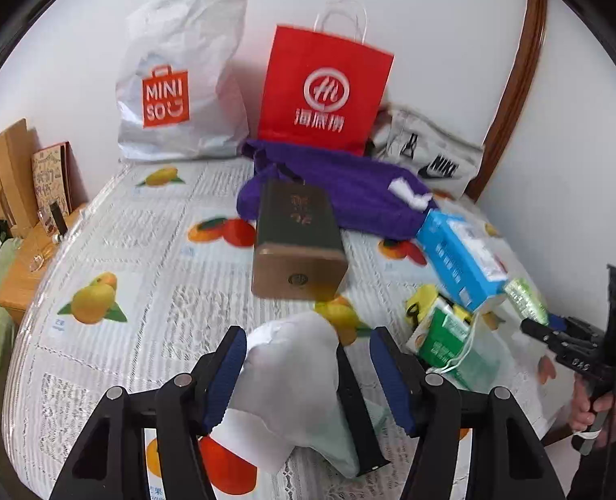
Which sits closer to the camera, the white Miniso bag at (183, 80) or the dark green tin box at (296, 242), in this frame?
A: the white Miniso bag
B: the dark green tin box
B: the dark green tin box

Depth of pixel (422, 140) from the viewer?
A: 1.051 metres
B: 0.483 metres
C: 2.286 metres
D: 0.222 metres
B: 0.483 metres

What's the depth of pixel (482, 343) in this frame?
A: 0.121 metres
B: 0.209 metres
B: 0.209 metres

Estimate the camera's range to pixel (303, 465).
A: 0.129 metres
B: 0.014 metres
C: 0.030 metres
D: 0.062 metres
A: 0.129 metres

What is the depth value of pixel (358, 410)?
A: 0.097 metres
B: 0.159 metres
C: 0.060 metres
B: 0.159 metres

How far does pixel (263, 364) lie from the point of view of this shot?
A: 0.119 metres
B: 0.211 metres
A: 0.119 metres

